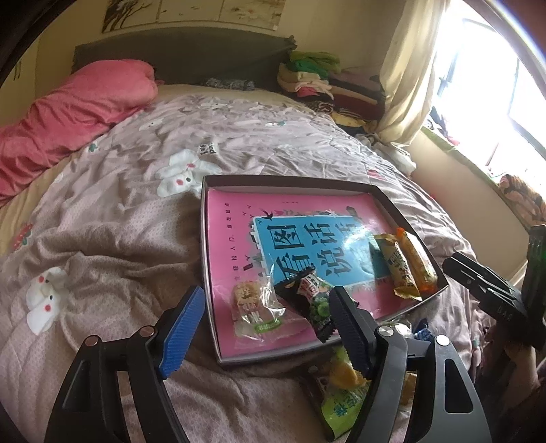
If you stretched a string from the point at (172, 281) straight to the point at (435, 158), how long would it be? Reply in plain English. Around 196.0 centimeters, point to point.
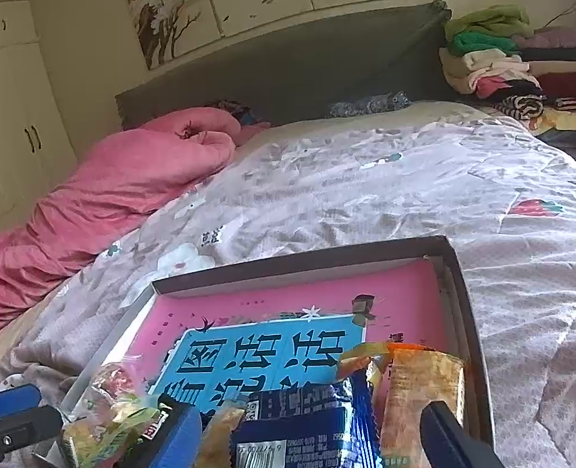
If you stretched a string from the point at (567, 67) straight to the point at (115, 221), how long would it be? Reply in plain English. Around 184.8 centimeters, point to point.
